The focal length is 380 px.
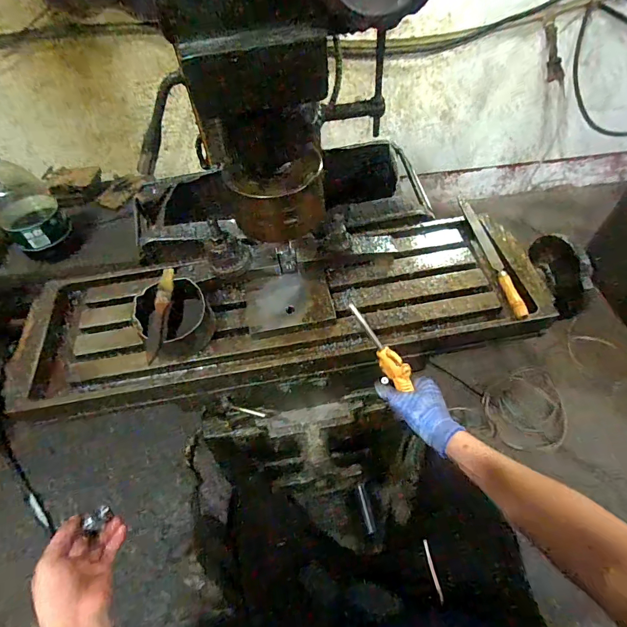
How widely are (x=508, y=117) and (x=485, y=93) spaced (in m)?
0.202

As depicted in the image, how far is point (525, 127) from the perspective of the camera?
180.2 centimetres

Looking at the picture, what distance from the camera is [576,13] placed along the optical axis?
1.408m

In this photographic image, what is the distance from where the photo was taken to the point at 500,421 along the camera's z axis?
1315 mm

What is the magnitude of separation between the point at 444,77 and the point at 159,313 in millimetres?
1584

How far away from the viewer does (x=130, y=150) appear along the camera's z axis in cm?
146.7

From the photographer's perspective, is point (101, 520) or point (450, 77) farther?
point (450, 77)

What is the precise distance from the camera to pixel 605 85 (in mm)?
1688

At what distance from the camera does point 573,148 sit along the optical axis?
1.871 metres

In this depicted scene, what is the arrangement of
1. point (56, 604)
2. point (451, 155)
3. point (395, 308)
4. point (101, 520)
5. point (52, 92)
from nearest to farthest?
point (56, 604) < point (101, 520) < point (395, 308) < point (52, 92) < point (451, 155)

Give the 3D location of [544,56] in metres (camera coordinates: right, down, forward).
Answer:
(0.931, -1.035, 1.530)

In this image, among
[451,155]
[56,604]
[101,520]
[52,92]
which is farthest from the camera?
[451,155]

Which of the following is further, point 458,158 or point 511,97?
point 458,158

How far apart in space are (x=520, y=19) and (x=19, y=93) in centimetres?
195.8

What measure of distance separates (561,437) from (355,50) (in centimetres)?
157.1

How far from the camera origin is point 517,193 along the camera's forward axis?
6.788 ft

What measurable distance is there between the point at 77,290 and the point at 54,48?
1.380m

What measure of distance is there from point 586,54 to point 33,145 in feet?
7.880

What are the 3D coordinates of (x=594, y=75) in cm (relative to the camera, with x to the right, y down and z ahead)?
(124.5, -105.4, 168.3)

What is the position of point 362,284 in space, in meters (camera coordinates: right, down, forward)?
(0.079, -0.047, 0.618)

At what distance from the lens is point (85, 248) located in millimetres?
1272

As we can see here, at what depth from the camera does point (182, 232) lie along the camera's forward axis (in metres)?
0.693

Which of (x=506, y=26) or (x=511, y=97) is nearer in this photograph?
(x=506, y=26)
